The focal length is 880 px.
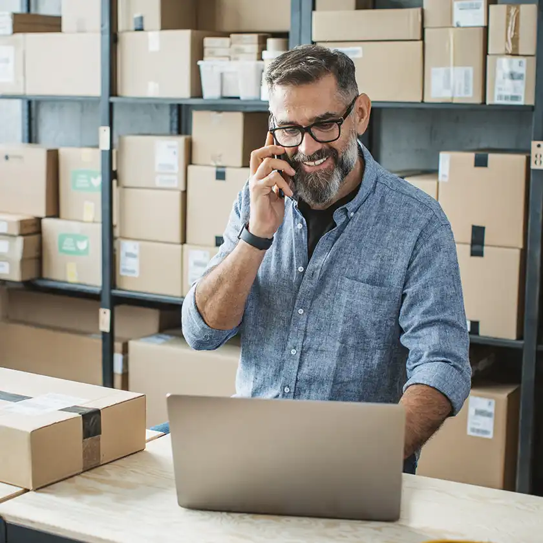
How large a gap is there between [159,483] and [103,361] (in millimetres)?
2079

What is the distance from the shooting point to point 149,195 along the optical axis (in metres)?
3.36

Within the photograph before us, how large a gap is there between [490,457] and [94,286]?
5.53 feet

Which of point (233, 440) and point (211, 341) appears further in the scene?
point (211, 341)

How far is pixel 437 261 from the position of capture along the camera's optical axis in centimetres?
180

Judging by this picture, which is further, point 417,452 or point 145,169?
point 145,169

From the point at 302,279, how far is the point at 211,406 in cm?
62

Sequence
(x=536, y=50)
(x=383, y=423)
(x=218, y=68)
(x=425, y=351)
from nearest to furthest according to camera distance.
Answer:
(x=383, y=423) → (x=425, y=351) → (x=536, y=50) → (x=218, y=68)

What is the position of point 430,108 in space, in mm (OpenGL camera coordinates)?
(573, 587, -3178)

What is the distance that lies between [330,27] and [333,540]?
6.63 feet

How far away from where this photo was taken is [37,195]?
3580 mm

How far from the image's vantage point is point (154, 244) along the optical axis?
338 centimetres

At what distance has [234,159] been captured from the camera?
3.17m

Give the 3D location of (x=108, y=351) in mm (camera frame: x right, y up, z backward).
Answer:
(-653, -323, -3533)

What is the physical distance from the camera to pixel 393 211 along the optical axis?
1869mm

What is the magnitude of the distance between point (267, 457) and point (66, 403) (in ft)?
1.74

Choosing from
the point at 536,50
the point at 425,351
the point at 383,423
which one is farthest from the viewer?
the point at 536,50

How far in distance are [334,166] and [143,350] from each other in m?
1.77

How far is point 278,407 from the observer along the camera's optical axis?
1284 millimetres

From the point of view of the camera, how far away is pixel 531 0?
3025 millimetres

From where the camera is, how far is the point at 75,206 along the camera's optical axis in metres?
3.55

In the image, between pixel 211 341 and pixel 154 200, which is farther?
pixel 154 200

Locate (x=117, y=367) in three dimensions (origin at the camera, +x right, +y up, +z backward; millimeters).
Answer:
(-619, -386, -3535)
